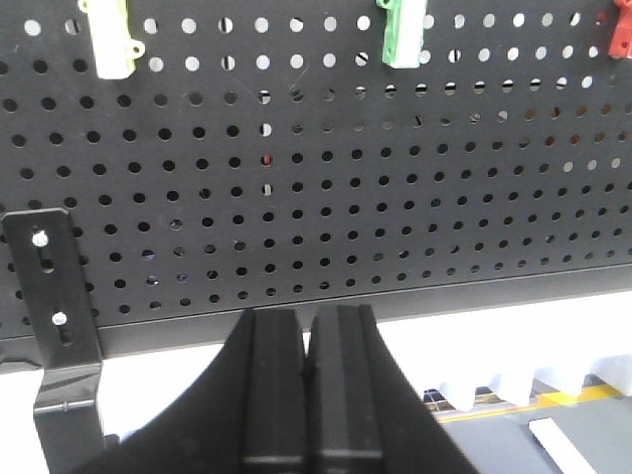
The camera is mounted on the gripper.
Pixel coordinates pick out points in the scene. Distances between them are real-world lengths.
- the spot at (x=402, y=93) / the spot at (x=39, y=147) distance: 17 cm
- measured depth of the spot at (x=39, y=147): 22 cm
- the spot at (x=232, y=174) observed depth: 25 cm
